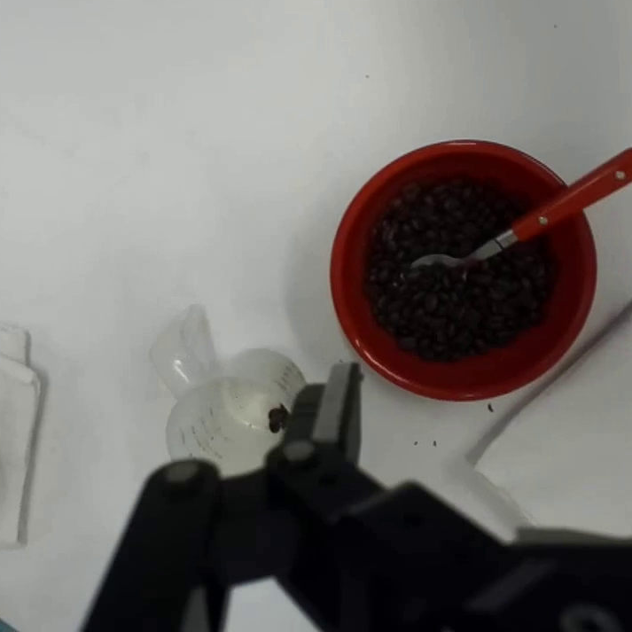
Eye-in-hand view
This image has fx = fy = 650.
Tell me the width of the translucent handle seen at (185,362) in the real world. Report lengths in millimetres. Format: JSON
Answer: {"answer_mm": 50}
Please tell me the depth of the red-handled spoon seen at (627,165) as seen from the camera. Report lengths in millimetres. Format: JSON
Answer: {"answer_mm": 350}
